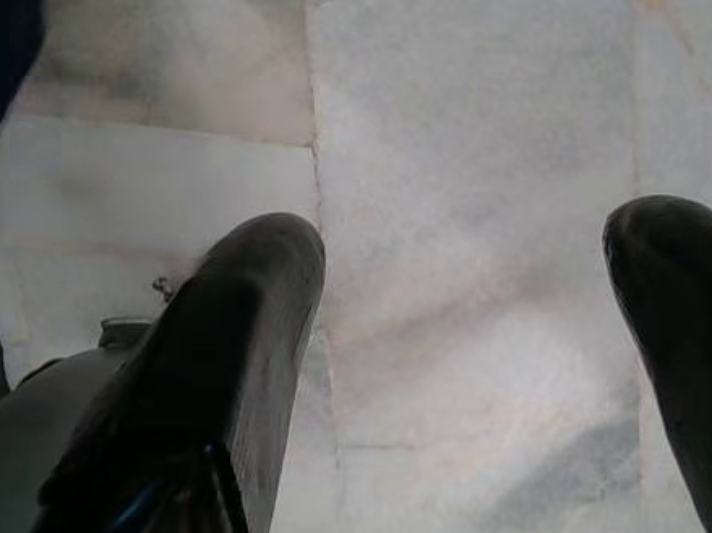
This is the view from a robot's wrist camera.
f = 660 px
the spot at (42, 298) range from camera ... 61.0 centimetres
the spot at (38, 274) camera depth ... 60.6 centimetres
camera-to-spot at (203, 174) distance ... 60.6 centimetres
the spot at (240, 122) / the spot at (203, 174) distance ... 5.9 centimetres
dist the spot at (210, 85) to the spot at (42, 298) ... 24.9 centimetres
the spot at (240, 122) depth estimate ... 60.3 centimetres
